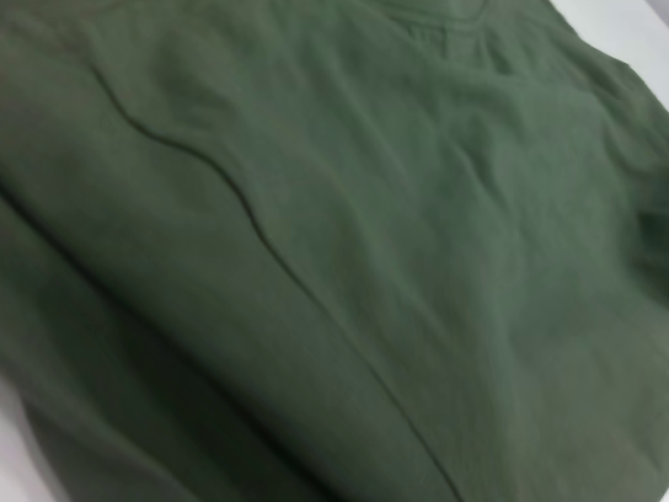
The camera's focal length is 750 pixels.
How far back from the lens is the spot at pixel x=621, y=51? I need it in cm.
63.4 centimetres
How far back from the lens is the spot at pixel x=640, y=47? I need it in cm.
68.3 centimetres
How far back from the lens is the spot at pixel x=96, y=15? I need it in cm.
24.5 centimetres
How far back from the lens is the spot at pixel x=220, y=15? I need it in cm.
28.8 centimetres
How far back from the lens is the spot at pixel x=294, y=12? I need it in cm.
32.1 centimetres
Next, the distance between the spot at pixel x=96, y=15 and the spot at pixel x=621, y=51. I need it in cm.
51.0 centimetres
